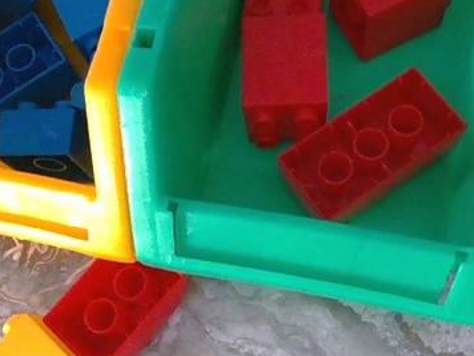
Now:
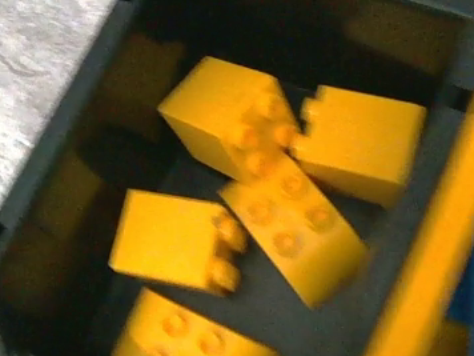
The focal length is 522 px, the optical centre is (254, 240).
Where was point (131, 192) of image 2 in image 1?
out of view
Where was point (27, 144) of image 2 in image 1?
out of view
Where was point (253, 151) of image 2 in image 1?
out of view
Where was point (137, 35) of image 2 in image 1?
out of view
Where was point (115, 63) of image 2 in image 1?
out of view
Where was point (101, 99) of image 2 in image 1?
out of view
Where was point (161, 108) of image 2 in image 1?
out of view
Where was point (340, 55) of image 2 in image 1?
out of view
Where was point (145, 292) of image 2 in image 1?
out of view
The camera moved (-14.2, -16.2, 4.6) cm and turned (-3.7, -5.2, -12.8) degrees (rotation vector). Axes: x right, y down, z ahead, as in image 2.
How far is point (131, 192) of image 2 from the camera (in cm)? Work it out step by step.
Match in image 1: out of view, so can't triangulate
Depth by eye ≈ 20.4 cm
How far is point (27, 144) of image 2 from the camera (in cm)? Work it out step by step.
Match in image 1: out of view, so can't triangulate
Depth by eye ≈ 25.8 cm
